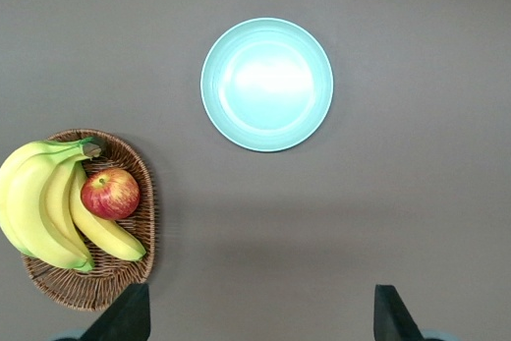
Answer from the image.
- distance from fingertips to the red apple at (110, 193): 43.1 centimeters.
- the mint-green plate at (267, 85) from gripper fingertips: 44.7 centimeters.
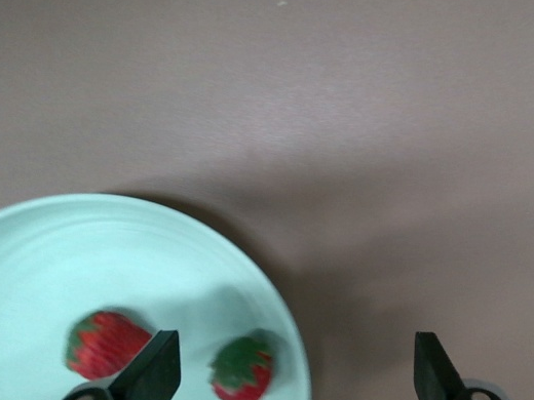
- distance from fingertips to the red strawberry at (105, 342): 9.4 centimeters.
- the plate at (75, 254) from gripper fingertips: 11.9 centimeters.
